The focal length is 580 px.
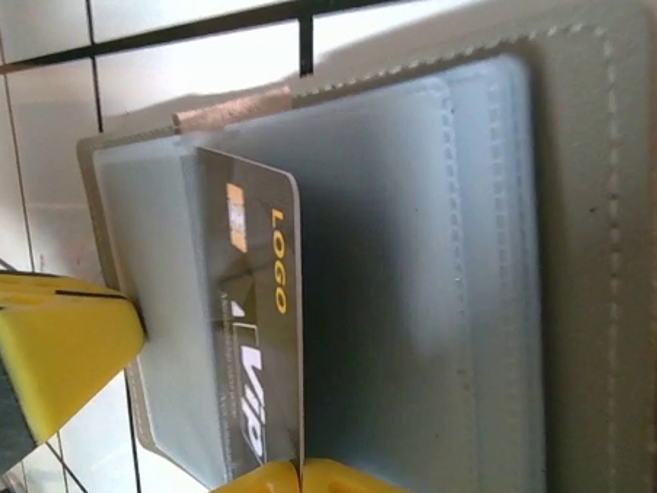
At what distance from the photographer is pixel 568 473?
7.5 centimetres

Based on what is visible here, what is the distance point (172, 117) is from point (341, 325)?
0.073 metres

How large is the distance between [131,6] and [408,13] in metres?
0.095

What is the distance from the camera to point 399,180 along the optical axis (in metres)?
0.083

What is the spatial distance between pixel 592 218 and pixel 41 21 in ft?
0.672

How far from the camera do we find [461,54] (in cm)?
8.4

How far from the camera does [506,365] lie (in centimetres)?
7.6

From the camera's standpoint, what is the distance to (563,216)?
71 millimetres

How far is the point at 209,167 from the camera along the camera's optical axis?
114 millimetres

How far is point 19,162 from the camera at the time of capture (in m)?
0.254

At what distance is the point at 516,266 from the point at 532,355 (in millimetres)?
11

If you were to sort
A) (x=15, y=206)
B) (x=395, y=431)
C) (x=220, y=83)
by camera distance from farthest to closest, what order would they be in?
(x=15, y=206) → (x=220, y=83) → (x=395, y=431)

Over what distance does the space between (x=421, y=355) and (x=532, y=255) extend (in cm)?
2.3

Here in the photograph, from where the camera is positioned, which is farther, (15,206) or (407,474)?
(15,206)

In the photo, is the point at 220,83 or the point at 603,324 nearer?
the point at 603,324

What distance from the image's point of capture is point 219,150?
0.112 m

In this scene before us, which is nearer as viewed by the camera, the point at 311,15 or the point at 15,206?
the point at 311,15

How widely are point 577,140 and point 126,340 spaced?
0.125 meters

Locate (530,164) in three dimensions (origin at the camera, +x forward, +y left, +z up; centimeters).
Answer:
(7.2, -2.4, 1.0)

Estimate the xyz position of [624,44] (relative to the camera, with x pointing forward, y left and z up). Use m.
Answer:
(0.069, -0.034, 0.023)

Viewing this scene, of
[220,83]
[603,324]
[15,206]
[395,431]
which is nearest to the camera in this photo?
[603,324]

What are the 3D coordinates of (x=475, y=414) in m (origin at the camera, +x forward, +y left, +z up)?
(0.080, -0.020, -0.023)

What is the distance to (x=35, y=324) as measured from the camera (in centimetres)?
13.4
